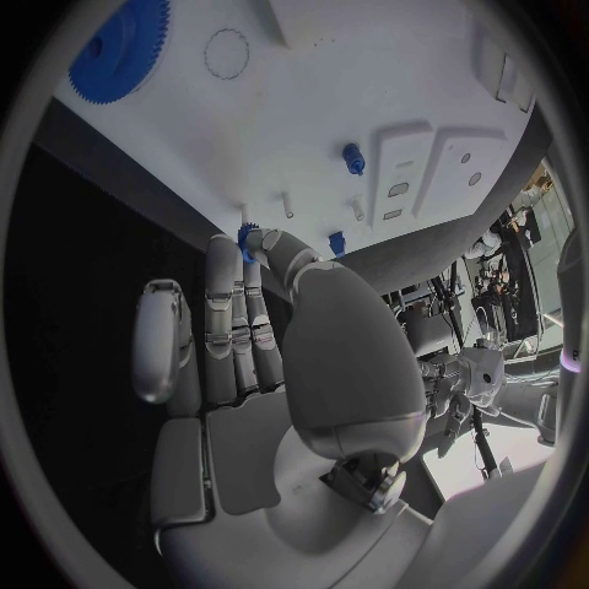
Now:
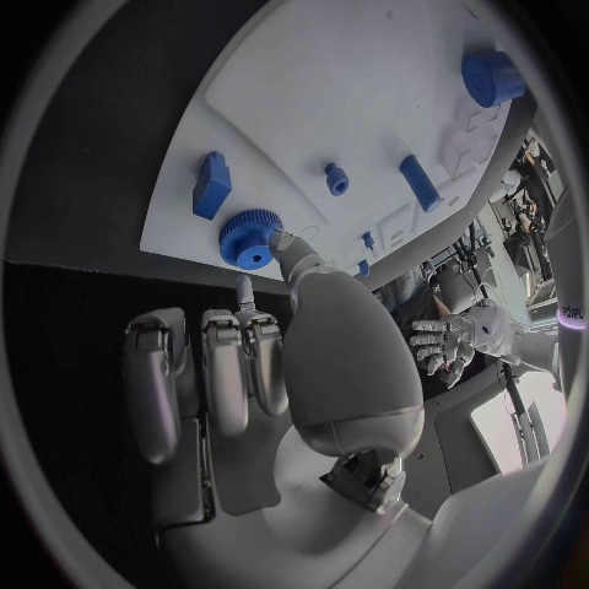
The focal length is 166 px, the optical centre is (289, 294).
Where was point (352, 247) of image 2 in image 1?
[323, 171]
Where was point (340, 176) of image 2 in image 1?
moved
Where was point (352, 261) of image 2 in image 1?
[320, 219]
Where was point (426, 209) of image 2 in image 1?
moved
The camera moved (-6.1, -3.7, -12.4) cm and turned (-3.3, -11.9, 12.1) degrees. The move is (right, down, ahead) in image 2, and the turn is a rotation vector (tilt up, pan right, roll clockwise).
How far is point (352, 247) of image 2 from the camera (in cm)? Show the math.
In image 1: (323, 171)
Lens distortion: too large to triangulate
Depth ≈ 23.2 cm
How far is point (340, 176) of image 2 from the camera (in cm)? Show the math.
In image 1: it moved, so can't triangulate
Depth ≈ 8.3 cm
